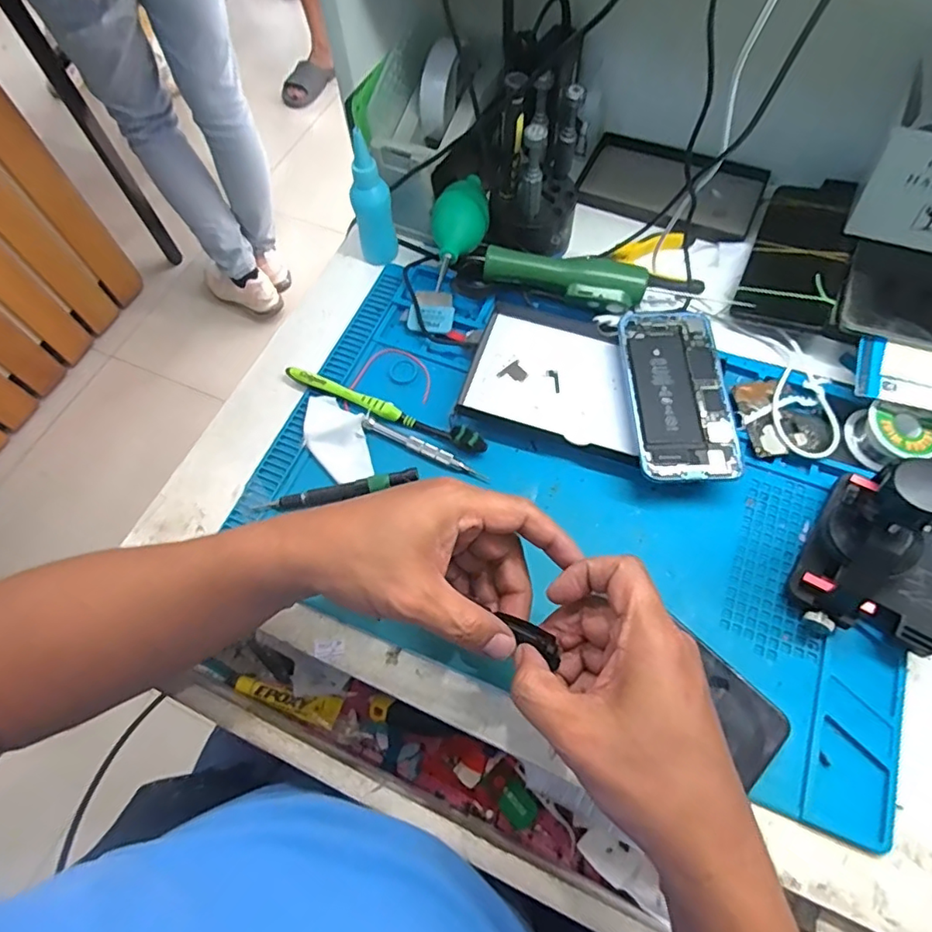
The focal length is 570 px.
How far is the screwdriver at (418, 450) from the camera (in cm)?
44.5
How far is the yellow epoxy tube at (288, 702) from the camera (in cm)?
46.3
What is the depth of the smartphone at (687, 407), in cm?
43.9
